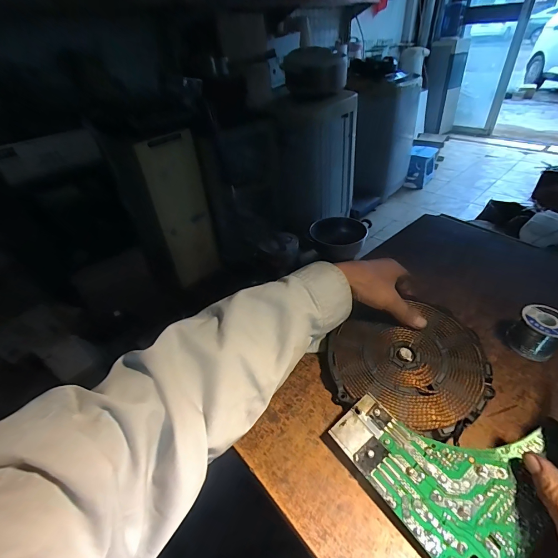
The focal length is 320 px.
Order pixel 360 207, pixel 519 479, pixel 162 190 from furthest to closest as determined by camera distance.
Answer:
pixel 360 207, pixel 162 190, pixel 519 479

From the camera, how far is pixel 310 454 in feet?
1.085

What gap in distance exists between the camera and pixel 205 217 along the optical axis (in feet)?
5.295

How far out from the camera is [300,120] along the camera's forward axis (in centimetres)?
164.5

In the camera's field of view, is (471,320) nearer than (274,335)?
No

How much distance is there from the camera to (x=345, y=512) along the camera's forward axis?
293mm

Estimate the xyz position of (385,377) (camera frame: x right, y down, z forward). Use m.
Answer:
(0.126, 0.116, 0.374)

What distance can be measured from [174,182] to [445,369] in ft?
4.456

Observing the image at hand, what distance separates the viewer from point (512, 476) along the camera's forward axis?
0.897ft

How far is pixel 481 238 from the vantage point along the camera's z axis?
60.1 centimetres

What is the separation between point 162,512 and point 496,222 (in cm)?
235.4

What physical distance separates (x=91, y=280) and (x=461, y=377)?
1404 millimetres

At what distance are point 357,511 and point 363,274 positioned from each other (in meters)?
0.239

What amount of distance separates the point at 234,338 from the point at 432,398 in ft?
0.760

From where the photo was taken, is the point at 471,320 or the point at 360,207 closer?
the point at 471,320

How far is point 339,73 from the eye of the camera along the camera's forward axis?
1726mm

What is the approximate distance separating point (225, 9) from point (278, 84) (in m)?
0.568

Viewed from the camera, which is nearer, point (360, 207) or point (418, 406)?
point (418, 406)

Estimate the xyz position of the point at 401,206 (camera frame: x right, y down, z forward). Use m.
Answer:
(0.991, -0.587, 2.564)

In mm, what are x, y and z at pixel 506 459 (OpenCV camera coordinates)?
(201, 160, 280)

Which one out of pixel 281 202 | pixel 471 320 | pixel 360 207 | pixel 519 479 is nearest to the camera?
pixel 519 479

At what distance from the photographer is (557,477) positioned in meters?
0.245

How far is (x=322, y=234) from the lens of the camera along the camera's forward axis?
1.962 meters
